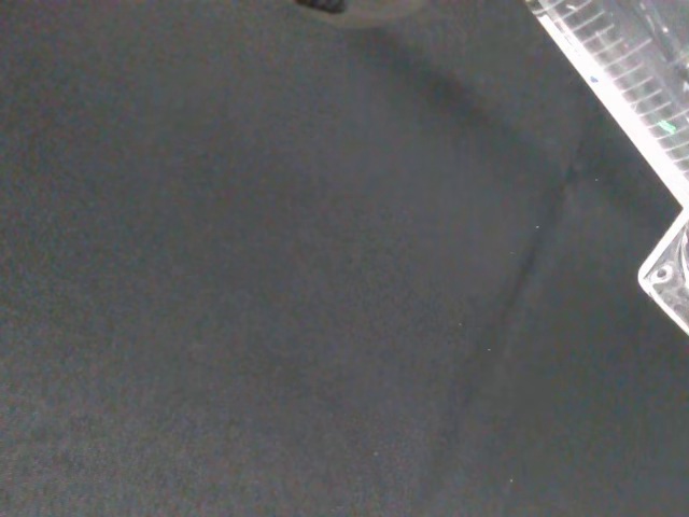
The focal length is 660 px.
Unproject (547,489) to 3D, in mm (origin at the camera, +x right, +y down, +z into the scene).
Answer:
(94, 108, 311)

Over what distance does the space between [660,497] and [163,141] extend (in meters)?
0.30

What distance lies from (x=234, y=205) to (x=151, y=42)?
0.06 metres

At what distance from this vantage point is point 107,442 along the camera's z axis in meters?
0.23

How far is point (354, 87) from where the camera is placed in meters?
0.27

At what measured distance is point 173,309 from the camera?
0.24 m

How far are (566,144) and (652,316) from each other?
0.10 m

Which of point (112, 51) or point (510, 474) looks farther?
point (510, 474)

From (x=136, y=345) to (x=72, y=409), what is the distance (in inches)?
1.15

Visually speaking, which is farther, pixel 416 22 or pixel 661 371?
pixel 661 371

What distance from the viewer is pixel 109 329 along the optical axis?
9.09 inches

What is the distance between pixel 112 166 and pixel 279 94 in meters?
0.07

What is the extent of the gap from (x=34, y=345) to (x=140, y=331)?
0.03 m

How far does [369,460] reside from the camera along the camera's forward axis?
0.895ft

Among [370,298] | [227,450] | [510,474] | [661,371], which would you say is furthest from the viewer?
[661,371]

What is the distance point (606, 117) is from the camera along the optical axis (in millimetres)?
325

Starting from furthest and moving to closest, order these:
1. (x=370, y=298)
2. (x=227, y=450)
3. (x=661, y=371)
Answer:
(x=661, y=371) > (x=370, y=298) > (x=227, y=450)

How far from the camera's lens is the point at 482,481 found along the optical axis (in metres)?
0.30

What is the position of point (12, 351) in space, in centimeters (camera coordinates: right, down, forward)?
(-11.0, 3.0, 21.9)

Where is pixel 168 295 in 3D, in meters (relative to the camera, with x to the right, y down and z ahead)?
(-0.065, 0.013, 0.239)

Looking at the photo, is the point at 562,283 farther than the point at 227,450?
Yes

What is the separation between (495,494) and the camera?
299mm

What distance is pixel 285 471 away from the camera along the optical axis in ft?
0.84
